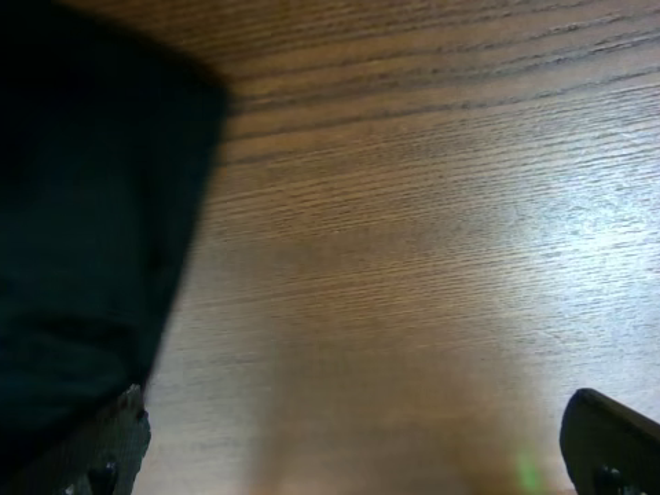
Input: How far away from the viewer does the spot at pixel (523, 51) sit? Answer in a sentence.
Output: The spot at pixel (523, 51) sits about 14.9 cm away.
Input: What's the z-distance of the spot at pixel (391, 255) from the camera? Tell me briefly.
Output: About 19.8 cm from the camera.
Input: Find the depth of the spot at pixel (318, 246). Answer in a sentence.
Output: It's about 19.8 cm away.
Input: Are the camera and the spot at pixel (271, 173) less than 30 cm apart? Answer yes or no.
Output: Yes.
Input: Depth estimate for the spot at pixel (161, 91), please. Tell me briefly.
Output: Somewhere near 16.4 cm.
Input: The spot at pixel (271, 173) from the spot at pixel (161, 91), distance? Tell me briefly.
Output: Roughly 4.9 cm.
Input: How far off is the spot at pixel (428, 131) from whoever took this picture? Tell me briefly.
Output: Roughly 16.7 cm.
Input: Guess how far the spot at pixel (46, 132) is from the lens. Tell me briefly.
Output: Approximately 17.4 cm.
